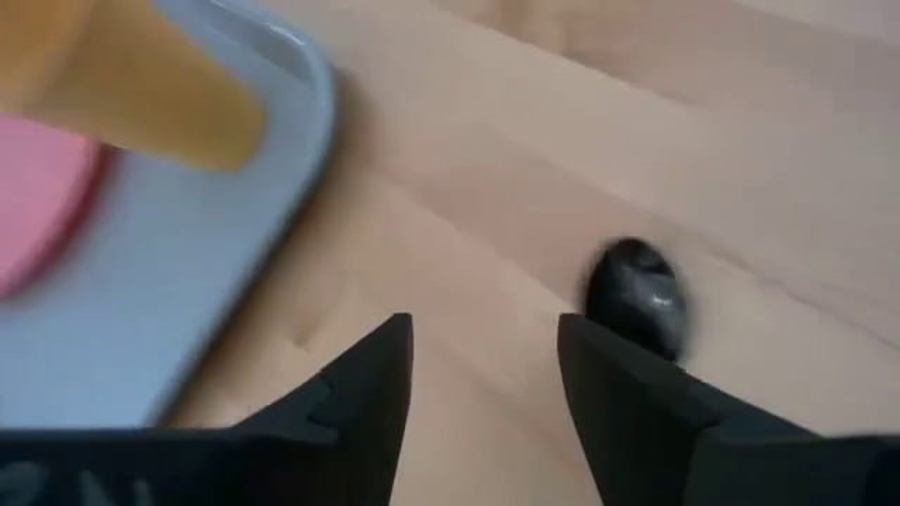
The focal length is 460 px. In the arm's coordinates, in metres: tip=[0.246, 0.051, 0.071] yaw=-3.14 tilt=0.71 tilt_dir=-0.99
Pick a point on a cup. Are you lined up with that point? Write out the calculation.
Cup: at (107, 76)
Spot straight below the gripper: (565, 342)
Error right in the picture ≈ -0.160 m
Error up in the picture ≈ 0.104 m
Picture right, in the arm's axes = (cos(yaw), sin(yaw)) = (cos(-3.14), sin(-3.14)) = (-1.000, -0.002)
Picture up, in the arm's axes = (-sin(yaw), cos(yaw)) = (0.002, -1.000)
Move = error right · picture right + error up · picture up = -0.160 · (-1.000, -0.002) + 0.104 · (0.002, -1.000) = (0.160, -0.104) m
Goal = tip + move = (0.246, 0.051) + (0.160, -0.104) = (0.406, -0.053) m
Distance to move = √(0.160² + (-0.104)²) = 0.191 m
Lined up (within 0.02 m)? 0.191 ≥ 0.02, so no
